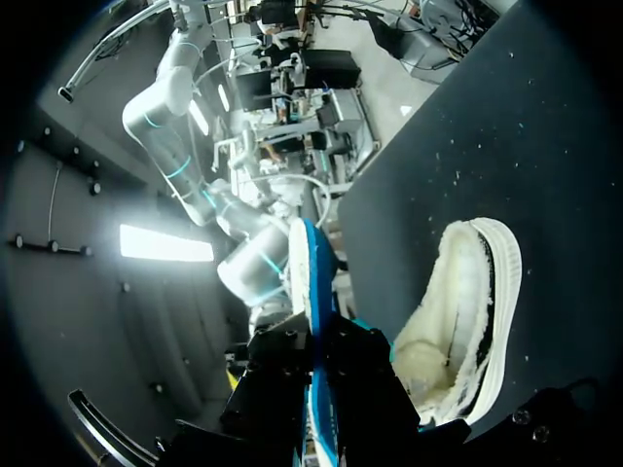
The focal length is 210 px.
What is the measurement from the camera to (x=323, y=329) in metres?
0.09

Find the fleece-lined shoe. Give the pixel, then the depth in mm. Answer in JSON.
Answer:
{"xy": [468, 321], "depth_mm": 172}

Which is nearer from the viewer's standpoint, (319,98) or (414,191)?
(414,191)

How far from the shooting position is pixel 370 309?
540 mm

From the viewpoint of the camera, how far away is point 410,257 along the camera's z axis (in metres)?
0.31

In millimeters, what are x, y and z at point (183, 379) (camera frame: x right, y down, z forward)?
(-2268, 2377, 2307)

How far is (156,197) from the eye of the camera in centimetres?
244.2

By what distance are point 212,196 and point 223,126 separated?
5.35 metres

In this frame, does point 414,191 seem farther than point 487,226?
Yes

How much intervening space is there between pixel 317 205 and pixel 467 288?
45.87 inches

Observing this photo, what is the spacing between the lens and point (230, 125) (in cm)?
472.3

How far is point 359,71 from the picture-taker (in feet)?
4.84

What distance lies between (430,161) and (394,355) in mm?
224

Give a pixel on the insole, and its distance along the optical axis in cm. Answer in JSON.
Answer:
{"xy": [311, 282], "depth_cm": 9.9}

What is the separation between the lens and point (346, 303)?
1.34 metres

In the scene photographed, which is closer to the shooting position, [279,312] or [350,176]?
[279,312]

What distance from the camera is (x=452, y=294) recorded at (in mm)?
176

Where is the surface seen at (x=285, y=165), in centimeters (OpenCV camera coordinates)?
(-60.6, -139.6, 371.0)

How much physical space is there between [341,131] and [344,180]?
3.155 ft
